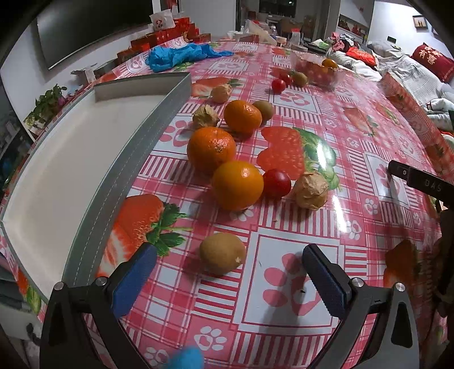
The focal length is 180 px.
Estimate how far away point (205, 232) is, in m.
0.120
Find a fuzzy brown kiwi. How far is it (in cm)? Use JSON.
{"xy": [222, 257], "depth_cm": 9.2}
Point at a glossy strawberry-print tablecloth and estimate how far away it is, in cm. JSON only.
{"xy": [283, 284], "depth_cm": 10.0}
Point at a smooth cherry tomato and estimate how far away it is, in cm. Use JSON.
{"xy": [276, 183], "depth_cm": 12.3}
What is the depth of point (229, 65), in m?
0.300
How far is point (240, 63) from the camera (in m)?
0.313
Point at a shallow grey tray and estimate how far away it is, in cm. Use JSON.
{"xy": [159, 125], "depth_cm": 15.8}
